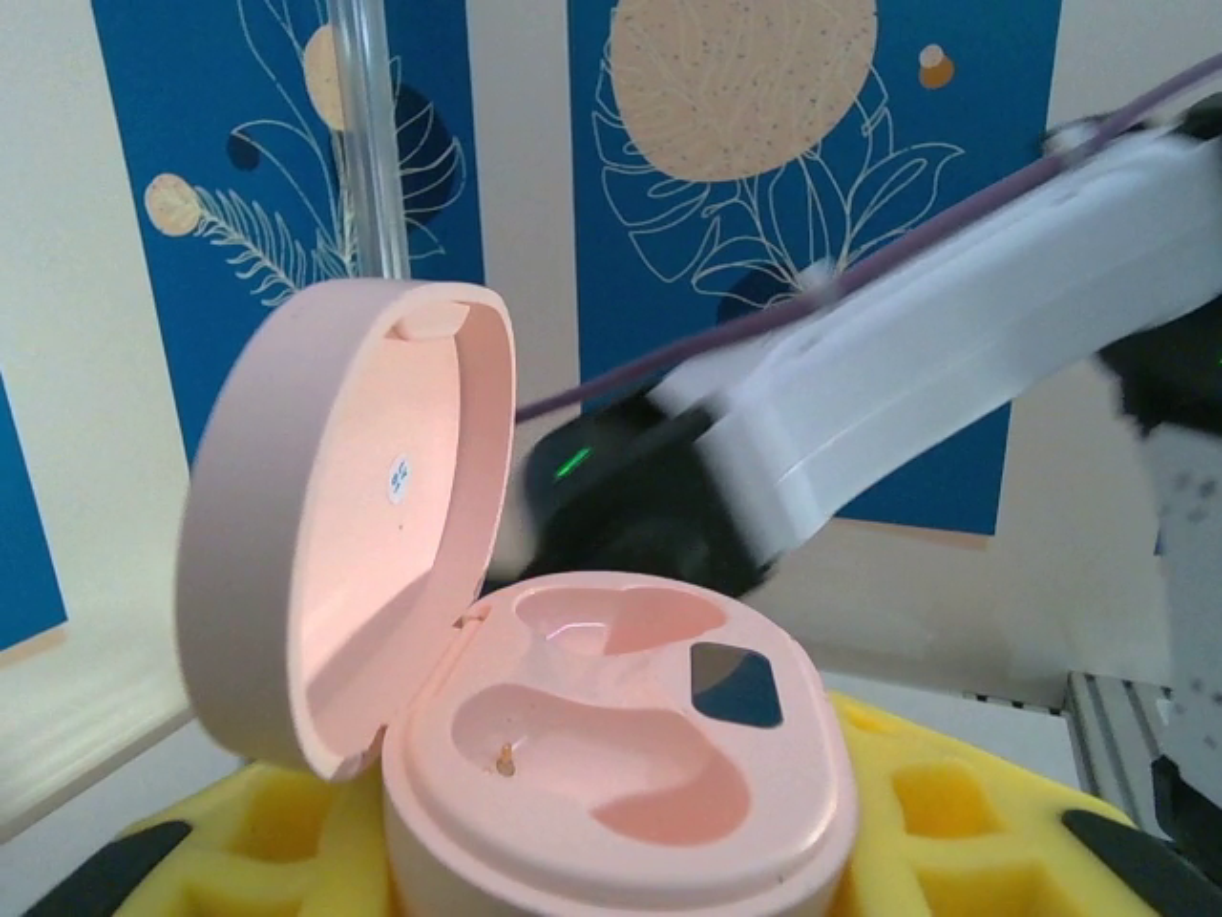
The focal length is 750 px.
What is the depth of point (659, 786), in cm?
6.3
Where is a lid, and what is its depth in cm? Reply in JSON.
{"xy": [346, 497], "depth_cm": 6.9}
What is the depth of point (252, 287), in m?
0.71
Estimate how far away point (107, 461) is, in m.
0.60
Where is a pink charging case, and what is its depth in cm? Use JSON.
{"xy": [600, 744], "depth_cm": 6.6}
